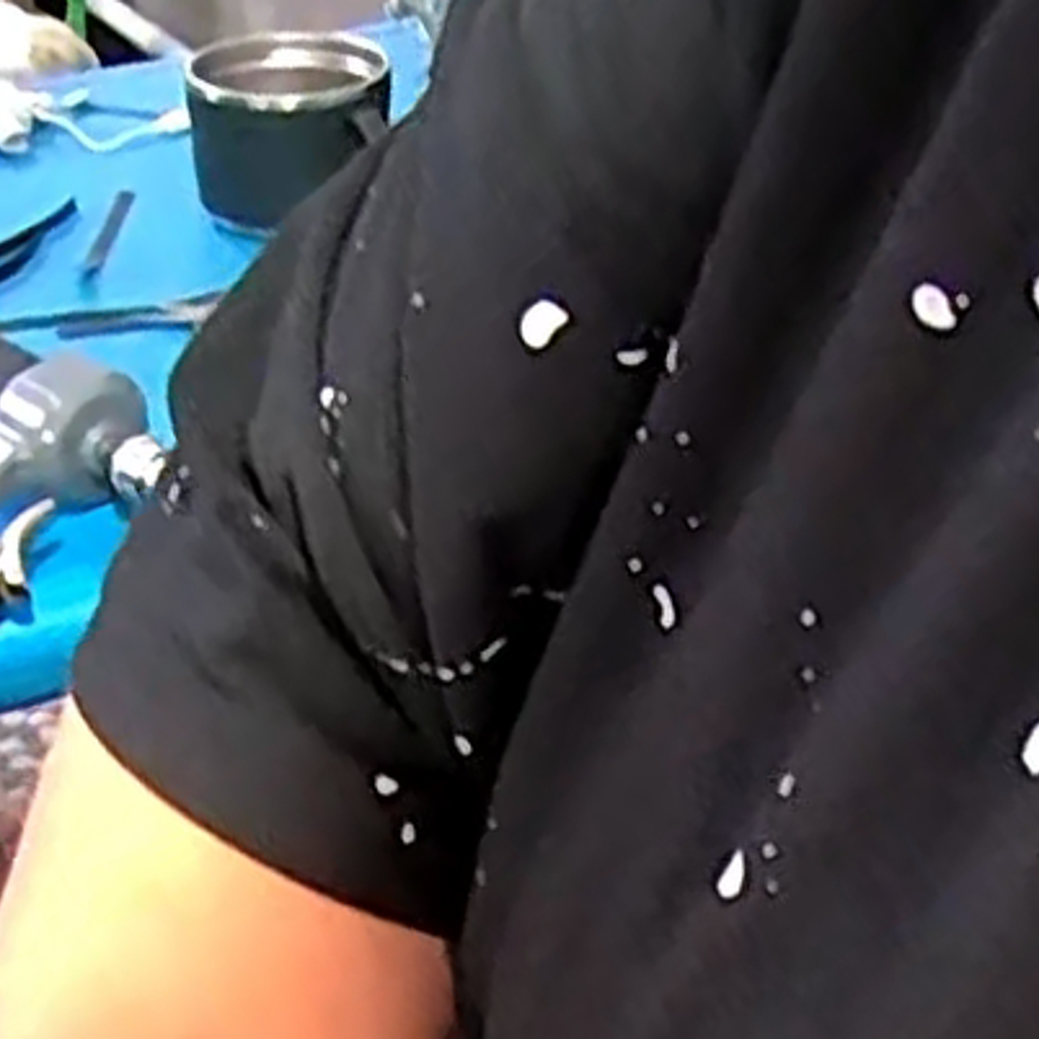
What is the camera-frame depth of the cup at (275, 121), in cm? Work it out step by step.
Edge pixels: (186, 105), (391, 105)
Real span parallel to the image plane ≈ 10.9 cm
Span in pixels = 391 - 186 = 205 px
Focal length ≈ 1630 px
Distance = focal length · real span / span in pixels = 1630 · 10.9 / 205 = 86.7 cm
